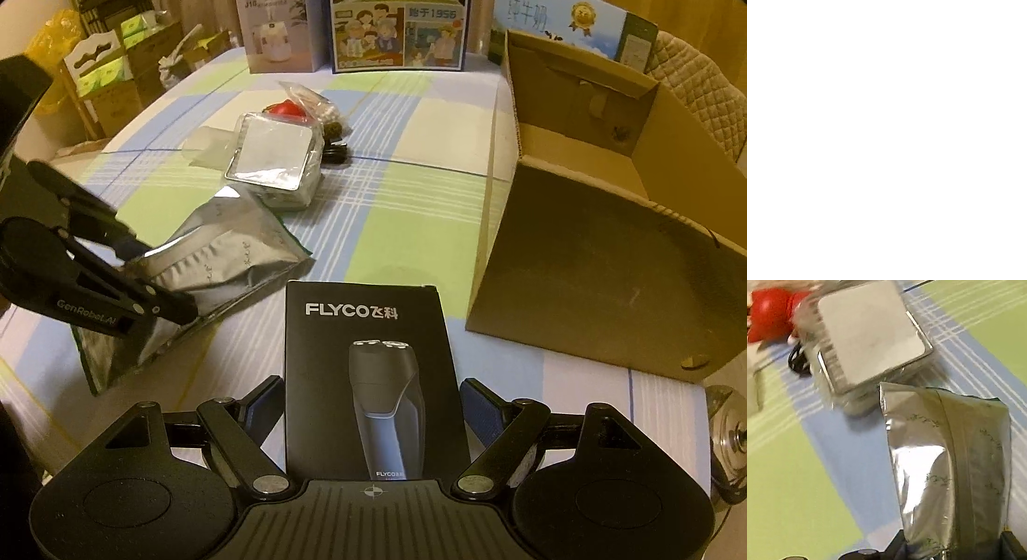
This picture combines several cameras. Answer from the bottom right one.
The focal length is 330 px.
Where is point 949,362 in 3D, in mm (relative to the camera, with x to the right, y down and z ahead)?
(45, -43, 242)

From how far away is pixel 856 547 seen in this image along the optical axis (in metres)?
0.184

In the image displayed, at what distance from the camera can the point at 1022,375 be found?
225 millimetres

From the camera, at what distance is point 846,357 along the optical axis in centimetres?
18.3

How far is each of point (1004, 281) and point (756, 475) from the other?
27.1cm

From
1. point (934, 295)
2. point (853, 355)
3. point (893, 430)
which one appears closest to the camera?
point (893, 430)

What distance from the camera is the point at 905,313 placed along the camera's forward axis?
201 millimetres

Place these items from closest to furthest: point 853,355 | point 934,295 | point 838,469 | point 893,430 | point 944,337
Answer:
point 893,430
point 853,355
point 838,469
point 944,337
point 934,295

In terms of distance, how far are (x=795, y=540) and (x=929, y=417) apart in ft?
0.398

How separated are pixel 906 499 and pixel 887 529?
7.6 centimetres

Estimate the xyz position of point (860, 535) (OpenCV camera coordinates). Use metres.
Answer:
(-0.017, 0.067, 0.188)

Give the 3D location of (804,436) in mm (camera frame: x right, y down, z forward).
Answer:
(-59, 11, 230)

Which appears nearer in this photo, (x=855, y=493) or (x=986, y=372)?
(x=855, y=493)

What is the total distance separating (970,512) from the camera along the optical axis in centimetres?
11.7

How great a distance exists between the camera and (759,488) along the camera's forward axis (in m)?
0.216

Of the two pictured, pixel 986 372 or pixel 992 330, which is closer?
pixel 986 372

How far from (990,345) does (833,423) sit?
0.131 m

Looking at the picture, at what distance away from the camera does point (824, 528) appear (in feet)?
0.637

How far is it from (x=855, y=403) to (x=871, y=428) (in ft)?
0.087

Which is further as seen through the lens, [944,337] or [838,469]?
[944,337]

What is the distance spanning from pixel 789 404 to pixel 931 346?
11.7 cm

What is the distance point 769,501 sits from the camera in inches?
8.29

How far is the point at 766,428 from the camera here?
0.241m
